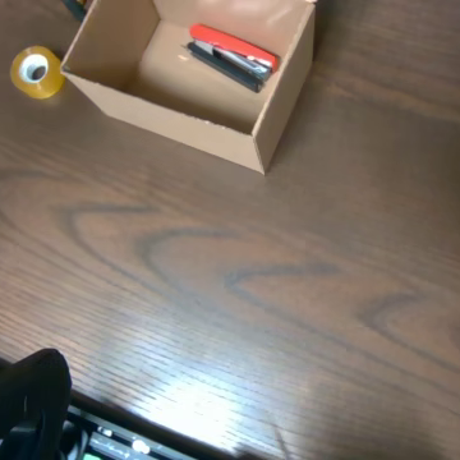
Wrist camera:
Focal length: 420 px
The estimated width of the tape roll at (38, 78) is 5.9 cm.
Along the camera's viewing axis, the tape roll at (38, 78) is 47.5 cm out.
